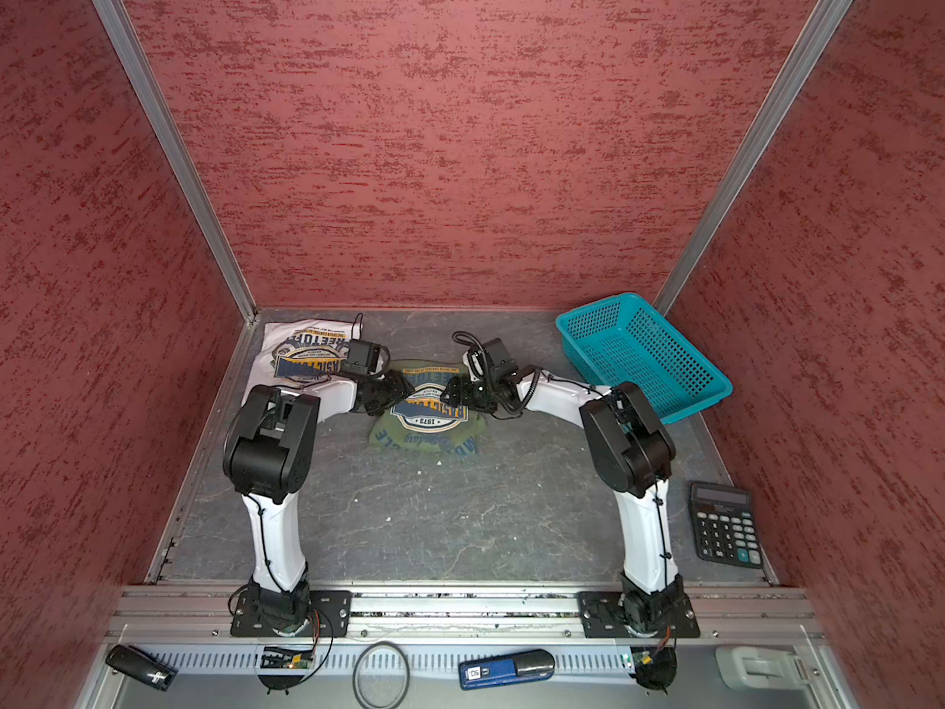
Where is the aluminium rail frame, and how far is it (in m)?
(140, 615), 0.765 m
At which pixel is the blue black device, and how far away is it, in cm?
(524, 664), 66.1 cm
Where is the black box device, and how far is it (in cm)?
(127, 660), 68.4 cm
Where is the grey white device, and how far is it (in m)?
(738, 665), 0.674 m
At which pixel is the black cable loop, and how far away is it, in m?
(374, 643), 0.720 m
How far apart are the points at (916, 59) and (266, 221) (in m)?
1.19
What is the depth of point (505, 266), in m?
1.15
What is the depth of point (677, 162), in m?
0.94
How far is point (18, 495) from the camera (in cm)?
57.4
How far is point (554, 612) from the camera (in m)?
0.77
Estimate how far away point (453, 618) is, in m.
0.77
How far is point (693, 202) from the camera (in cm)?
101.9
